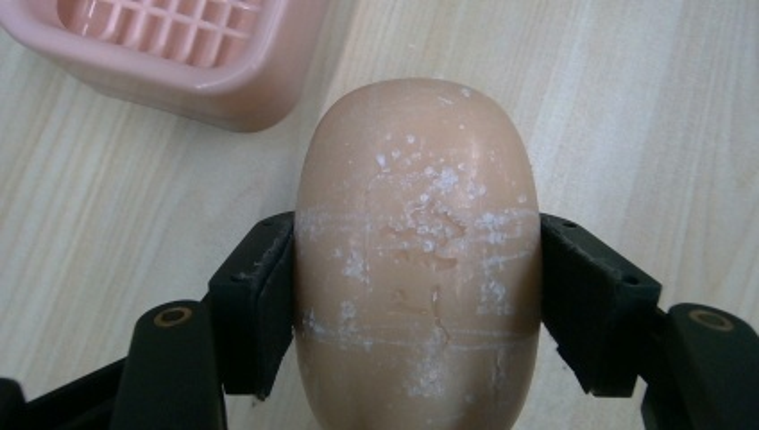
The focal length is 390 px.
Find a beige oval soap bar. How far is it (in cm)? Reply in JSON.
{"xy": [417, 219], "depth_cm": 7.2}
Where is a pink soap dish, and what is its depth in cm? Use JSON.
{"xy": [204, 58], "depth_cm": 11.8}
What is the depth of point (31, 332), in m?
0.14
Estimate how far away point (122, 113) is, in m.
0.14
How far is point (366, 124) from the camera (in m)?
0.08
